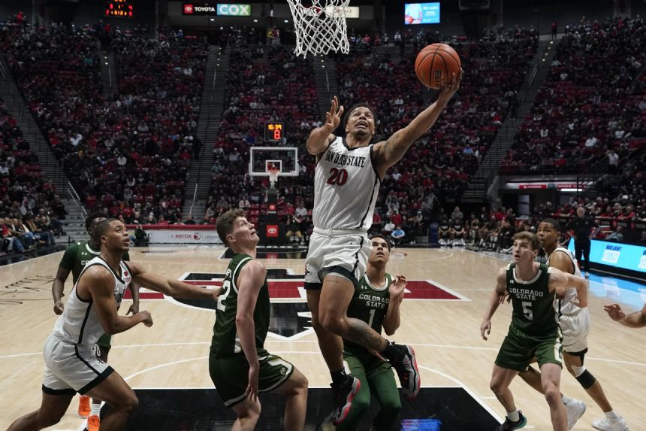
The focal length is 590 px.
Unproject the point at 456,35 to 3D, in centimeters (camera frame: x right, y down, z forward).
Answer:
(858, -1155, 3816)

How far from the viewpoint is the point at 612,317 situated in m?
3.84

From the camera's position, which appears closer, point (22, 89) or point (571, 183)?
point (571, 183)

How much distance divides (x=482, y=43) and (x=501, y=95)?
479 centimetres

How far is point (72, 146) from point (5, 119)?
133 inches

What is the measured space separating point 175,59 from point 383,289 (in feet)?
103

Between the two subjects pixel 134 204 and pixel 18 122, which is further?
pixel 18 122

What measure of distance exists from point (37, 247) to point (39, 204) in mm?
3545

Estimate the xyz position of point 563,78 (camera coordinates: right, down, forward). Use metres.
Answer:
(12.28, -6.97, 30.25)

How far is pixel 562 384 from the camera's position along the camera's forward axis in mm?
5969

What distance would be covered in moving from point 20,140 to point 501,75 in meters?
23.8

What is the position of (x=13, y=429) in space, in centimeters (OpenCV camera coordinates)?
(-195, 135, 373)

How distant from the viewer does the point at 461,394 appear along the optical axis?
218 inches

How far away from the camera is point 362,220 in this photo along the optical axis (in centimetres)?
411

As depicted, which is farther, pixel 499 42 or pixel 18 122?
pixel 499 42

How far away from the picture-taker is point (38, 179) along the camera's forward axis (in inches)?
915

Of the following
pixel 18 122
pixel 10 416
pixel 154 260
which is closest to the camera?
pixel 10 416

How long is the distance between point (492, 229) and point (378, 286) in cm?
1822

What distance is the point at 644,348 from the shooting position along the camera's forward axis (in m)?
7.57

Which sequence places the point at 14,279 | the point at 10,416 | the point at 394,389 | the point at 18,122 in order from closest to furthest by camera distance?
the point at 394,389 → the point at 10,416 → the point at 14,279 → the point at 18,122

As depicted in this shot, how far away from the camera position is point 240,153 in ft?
87.1

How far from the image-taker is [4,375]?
6.07 m

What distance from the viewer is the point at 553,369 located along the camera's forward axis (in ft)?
13.6
